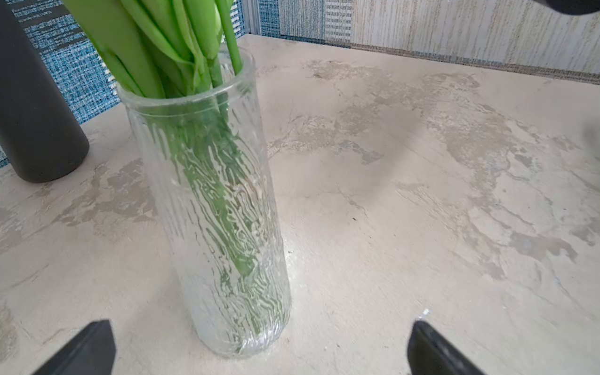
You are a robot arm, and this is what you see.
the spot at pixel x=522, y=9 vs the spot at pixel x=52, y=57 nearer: spot at pixel x=52, y=57
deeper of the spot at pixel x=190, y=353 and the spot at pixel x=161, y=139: spot at pixel x=190, y=353
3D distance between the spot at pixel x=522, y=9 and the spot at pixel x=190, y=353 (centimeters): 67.8
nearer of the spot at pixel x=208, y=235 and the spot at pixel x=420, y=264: spot at pixel x=208, y=235
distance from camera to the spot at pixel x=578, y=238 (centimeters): 32.7
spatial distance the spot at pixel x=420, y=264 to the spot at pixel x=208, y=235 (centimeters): 21.1
